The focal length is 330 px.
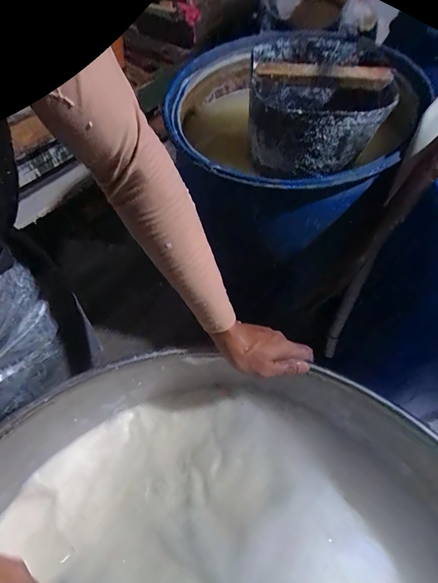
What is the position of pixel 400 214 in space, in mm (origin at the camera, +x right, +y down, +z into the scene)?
(341, -145, 625)

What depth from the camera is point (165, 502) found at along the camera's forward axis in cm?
53.5

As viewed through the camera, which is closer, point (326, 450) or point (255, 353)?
point (255, 353)

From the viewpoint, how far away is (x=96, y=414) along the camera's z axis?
56.3 centimetres

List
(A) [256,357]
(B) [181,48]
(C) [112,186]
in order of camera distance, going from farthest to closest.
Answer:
(B) [181,48] > (A) [256,357] > (C) [112,186]

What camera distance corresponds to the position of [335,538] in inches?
18.98

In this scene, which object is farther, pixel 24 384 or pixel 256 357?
pixel 24 384

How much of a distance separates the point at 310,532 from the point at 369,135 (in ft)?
2.148

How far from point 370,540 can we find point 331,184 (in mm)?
562

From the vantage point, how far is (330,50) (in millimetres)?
686

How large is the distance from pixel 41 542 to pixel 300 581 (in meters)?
0.382

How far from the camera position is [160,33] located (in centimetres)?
134.0

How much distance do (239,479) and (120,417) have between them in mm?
238

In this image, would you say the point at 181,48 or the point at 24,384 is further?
the point at 181,48

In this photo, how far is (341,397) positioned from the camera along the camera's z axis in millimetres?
492

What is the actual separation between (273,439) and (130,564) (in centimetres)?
27.4

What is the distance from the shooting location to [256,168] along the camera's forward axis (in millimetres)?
716

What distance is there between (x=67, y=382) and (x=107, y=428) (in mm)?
177

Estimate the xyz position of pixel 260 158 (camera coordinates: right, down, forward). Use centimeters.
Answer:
(8.5, -27.6, 69.1)

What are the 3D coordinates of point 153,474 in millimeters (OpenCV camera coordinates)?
(-111, 307, 560)

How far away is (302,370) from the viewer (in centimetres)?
47.1

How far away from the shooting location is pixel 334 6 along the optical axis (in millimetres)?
1888

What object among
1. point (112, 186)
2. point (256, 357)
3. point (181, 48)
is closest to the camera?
point (112, 186)
